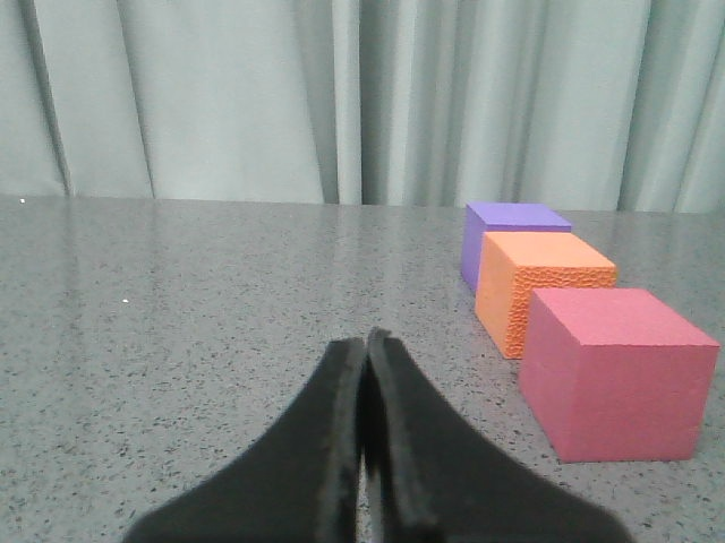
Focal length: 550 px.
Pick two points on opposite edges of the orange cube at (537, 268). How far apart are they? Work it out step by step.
Physical size: about 8.2 cm
Endpoints: (477, 316), (578, 237)
Size in the image = sqrt((578 - 477)^2 + (316 - 237)^2) = 128 px
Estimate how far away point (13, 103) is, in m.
0.594
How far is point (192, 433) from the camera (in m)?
0.255
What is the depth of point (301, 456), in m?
0.070
